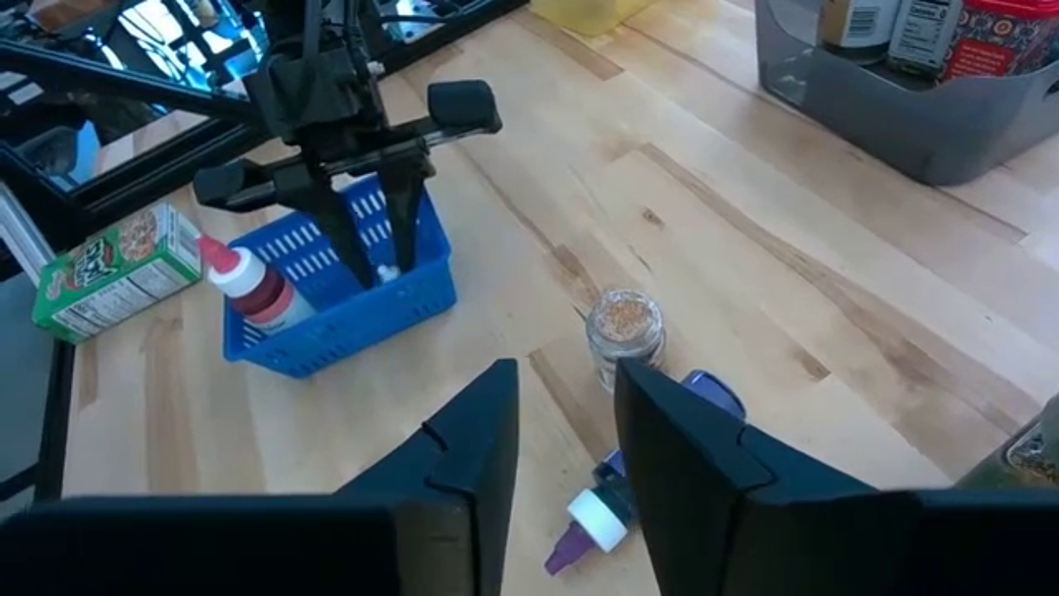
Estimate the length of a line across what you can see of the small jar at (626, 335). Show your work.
Actual span ~ 3.8 cm
Opposite edges: (590, 347), (662, 324)
Apparent span = sqrt((662 - 590)**2 + (347 - 324)**2) = 76 px
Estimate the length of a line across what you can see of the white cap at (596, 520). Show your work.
Actual span ~ 2.7 cm
Opposite edges: (575, 499), (618, 542)
Apparent span = sqrt((618 - 575)**2 + (542 - 499)**2) = 61 px
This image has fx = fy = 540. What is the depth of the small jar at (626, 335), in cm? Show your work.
Distance from the camera = focal length * actual span / apparent span = 540 * 3.8 / 76 = 27.0 cm
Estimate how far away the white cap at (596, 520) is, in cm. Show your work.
Distance from the camera = focal length * actual span / apparent span = 540 * 2.7 / 61 = 23.9 cm
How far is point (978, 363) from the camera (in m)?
0.269
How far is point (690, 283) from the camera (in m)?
0.339
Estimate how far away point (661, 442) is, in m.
0.081
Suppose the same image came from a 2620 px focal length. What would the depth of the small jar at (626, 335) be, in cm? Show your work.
Distance from the camera = focal length * actual span / apparent span = 2620 * 3.8 / 76 = 131.0 cm
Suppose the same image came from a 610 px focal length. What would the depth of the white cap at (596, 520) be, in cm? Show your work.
Distance from the camera = focal length * actual span / apparent span = 610 * 2.7 / 61 = 27.0 cm
